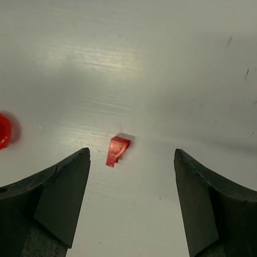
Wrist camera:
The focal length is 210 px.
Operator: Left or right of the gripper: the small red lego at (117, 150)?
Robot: The small red lego at (117, 150)? left.
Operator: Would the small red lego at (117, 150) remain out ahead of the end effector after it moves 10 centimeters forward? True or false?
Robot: False.
